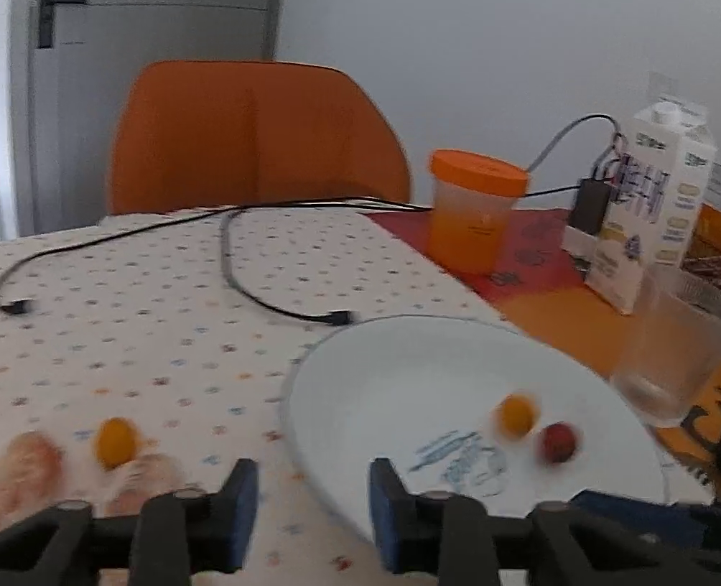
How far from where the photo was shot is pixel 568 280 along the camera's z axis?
0.574 metres

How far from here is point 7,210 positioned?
1416 millimetres

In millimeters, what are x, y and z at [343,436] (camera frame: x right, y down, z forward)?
(-8, 73, 265)

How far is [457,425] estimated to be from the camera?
30.2cm

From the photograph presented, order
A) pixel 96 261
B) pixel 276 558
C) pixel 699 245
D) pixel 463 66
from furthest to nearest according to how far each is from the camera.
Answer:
pixel 463 66
pixel 699 245
pixel 96 261
pixel 276 558

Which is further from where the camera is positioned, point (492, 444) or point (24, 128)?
point (24, 128)

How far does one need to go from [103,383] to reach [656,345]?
0.363 m

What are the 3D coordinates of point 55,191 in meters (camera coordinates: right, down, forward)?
(-0.960, -0.346, 1.486)

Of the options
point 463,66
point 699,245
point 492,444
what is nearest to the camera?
point 492,444

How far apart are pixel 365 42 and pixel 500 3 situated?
0.468 metres

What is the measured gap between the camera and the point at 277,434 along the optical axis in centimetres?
28.1

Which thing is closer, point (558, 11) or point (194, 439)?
point (194, 439)

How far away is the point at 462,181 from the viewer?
19.28 inches

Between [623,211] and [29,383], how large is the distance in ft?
1.792

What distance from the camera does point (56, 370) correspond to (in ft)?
0.956

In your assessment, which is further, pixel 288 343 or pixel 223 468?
pixel 288 343

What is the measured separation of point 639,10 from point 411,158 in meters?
0.668

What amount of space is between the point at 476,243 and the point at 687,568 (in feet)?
1.536

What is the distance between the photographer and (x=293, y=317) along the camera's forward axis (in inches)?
15.44

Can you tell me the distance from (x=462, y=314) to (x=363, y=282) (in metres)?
0.091

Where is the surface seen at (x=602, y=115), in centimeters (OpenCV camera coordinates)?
(41.9, -31.0, 81.9)

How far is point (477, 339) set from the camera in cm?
34.3

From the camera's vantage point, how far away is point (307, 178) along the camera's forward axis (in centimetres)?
83.4
